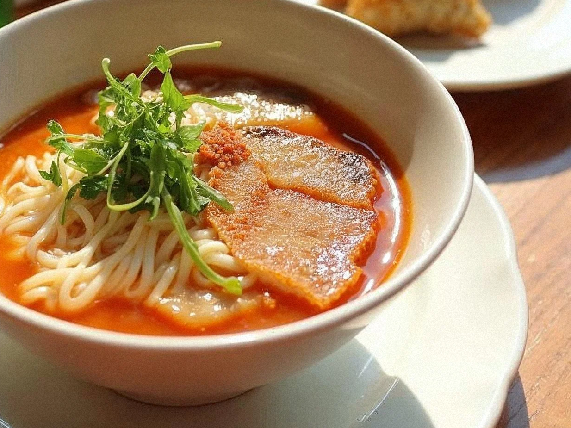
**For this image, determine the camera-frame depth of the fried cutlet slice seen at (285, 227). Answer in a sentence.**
Seen from the camera, the fried cutlet slice seen at (285, 227) lies at a depth of 49.4cm.

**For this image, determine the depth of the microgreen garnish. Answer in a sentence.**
Seen from the camera, the microgreen garnish lies at a depth of 48.8cm.

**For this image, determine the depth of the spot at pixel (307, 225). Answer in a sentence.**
Seen from the camera, the spot at pixel (307, 225) lies at a depth of 49.5cm.

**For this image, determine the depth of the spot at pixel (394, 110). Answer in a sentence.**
Seen from the camera, the spot at pixel (394, 110) lies at a depth of 51.3cm.

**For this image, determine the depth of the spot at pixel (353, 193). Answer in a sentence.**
Seen from the camera, the spot at pixel (353, 193) lies at a depth of 50.3cm.

